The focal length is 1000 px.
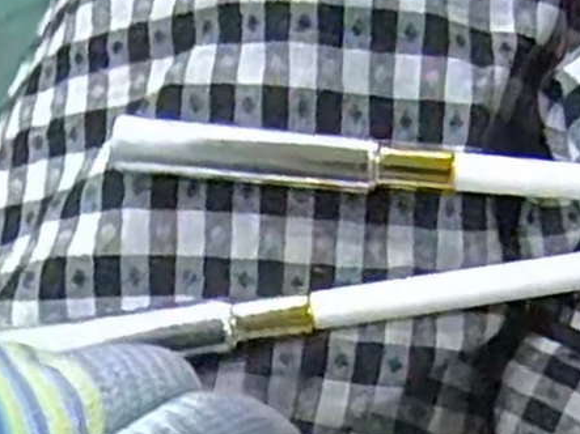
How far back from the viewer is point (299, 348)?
10.39 inches

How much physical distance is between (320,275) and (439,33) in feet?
0.24

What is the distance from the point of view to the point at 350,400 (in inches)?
10.33

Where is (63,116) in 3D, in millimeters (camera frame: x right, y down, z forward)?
(-64, -28, 300)

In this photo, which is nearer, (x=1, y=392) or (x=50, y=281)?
(x=1, y=392)

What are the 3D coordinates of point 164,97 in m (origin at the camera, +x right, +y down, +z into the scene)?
(-0.034, -0.032, 0.281)

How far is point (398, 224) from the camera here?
281 millimetres

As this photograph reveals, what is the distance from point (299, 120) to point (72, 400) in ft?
0.40

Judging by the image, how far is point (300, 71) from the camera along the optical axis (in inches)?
10.76

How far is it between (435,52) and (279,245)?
0.07m

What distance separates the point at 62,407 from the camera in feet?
0.56

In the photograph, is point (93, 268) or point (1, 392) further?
point (93, 268)

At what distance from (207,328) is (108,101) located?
76mm

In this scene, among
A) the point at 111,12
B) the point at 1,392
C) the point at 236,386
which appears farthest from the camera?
the point at 111,12

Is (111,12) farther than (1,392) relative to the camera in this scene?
Yes

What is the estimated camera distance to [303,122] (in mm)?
274

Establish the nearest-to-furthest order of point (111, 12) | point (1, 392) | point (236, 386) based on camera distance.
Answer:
point (1, 392), point (236, 386), point (111, 12)

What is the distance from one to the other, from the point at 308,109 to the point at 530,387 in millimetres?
102

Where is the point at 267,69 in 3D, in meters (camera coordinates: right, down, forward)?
(-0.006, -0.039, 0.275)

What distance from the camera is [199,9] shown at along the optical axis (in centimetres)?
28.4

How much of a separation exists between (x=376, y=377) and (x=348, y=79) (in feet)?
0.26

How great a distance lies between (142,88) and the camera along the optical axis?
0.29 meters

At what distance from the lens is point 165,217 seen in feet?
0.90
